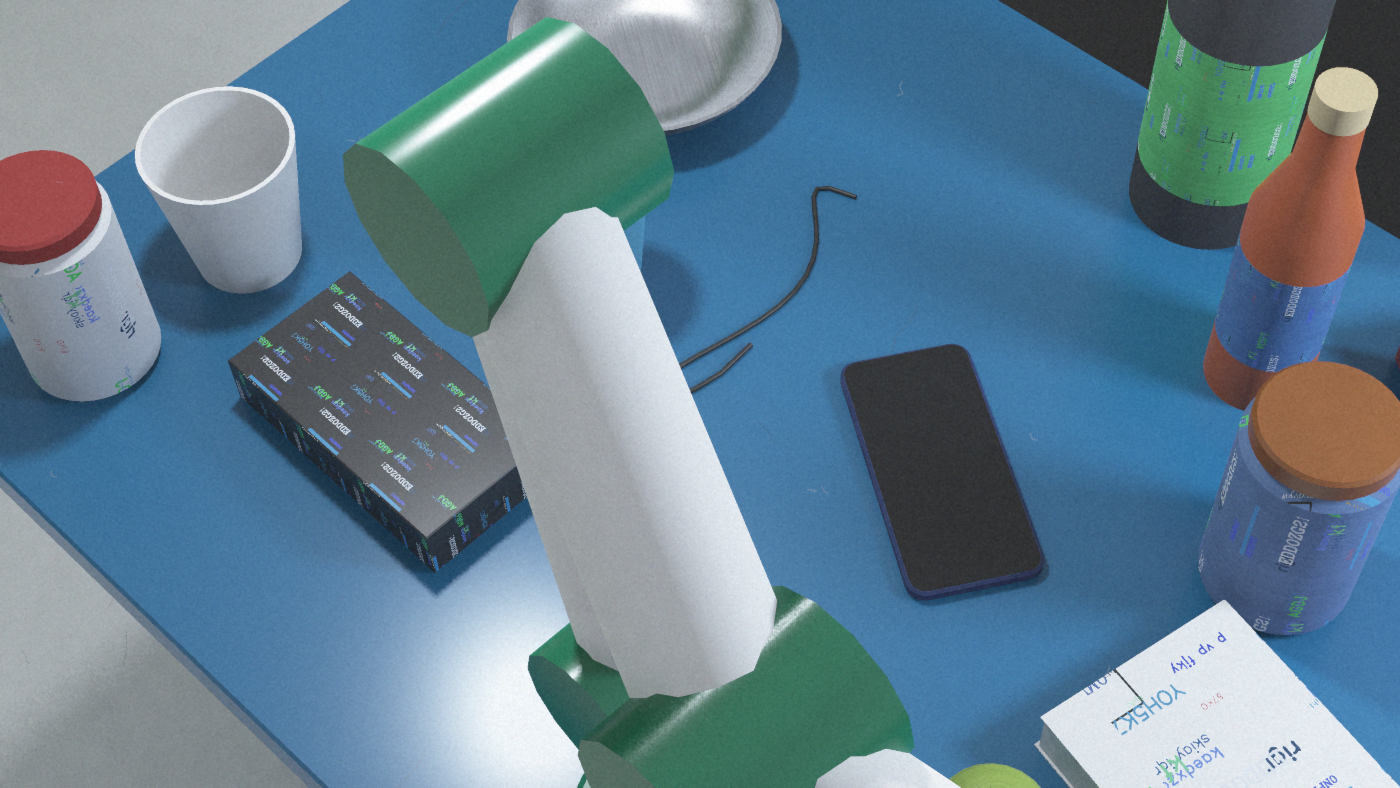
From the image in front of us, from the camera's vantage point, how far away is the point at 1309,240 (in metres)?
1.056

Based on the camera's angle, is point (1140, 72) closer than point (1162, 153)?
No

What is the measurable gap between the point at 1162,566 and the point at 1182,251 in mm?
223

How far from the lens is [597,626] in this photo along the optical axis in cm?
82.1

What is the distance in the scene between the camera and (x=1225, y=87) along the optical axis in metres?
1.136

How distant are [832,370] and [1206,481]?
22.0 centimetres

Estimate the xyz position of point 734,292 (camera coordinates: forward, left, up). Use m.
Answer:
(1.236, -0.021, 0.061)

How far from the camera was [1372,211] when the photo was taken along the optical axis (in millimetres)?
1546

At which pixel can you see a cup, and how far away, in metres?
[222, 164], 1.248 metres

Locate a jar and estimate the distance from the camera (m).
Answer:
(70, 280), 1.114 m

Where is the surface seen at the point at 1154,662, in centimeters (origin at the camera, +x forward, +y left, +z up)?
(104.8, -23.0, -13.6)

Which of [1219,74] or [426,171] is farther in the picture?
[1219,74]

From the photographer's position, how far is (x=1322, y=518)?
992mm

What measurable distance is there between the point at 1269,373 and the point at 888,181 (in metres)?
0.271

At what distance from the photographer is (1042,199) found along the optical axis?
1.272m

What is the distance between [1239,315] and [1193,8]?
16.7cm

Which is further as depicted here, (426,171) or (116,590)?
(116,590)

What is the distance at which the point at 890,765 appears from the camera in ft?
2.147

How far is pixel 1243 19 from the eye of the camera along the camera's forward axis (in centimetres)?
109.4
